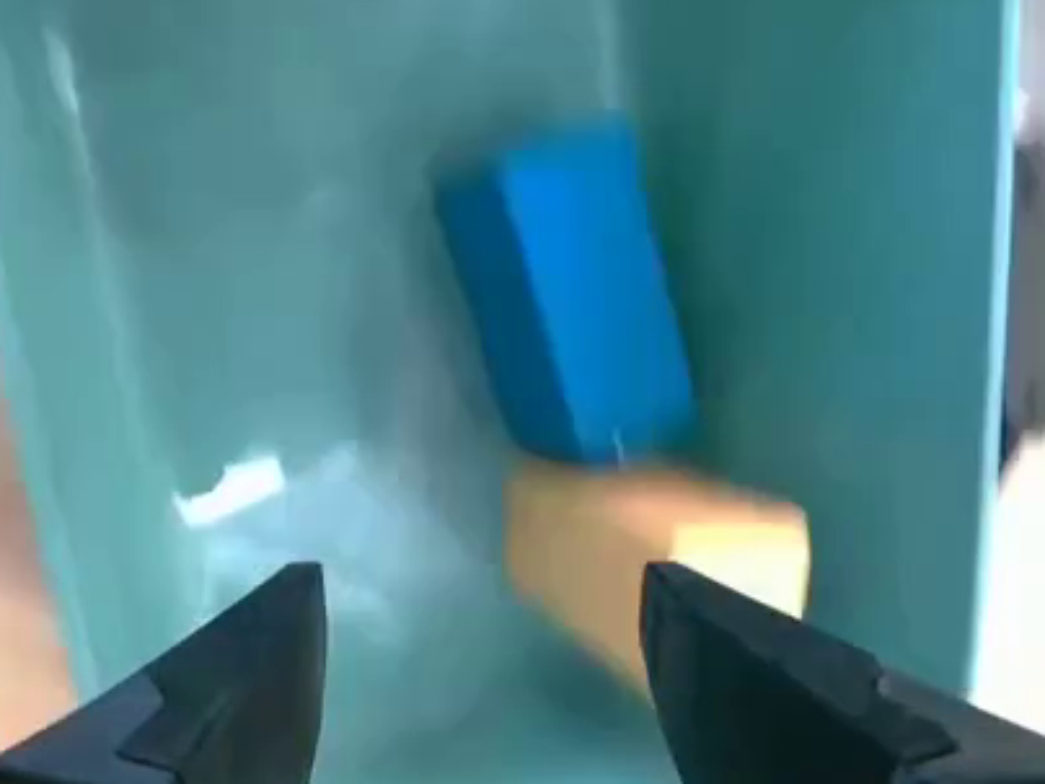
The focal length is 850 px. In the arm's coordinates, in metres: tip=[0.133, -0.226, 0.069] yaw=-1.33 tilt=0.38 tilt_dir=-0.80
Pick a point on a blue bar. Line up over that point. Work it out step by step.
Blue bar: at (567, 283)
Going straight down, the gripper lands at: (347, 479)
Error right in the image ≈ 0.037 m
Error up in the image ≈ 0.040 m
Image right, in the arm's axes = (cos(yaw), sin(yaw)) = (cos(-1.33), sin(-1.33)) = (0.238, -0.971)
Image up, in the arm's axes = (-sin(yaw), cos(yaw)) = (0.971, 0.238)
Move = error right × image right + error up × image up = 0.037 × (0.238, -0.971) + 0.040 × (0.971, 0.238) = (0.048, -0.026) m
Goal = tip + move = (0.133, -0.226) + (0.048, -0.026) = (0.181, -0.252) m
Distance to move = √(0.048² + (-0.026)²) = 0.055 m
Already lined up (within 0.02 m)? 0.055 ≥ 0.02, so no
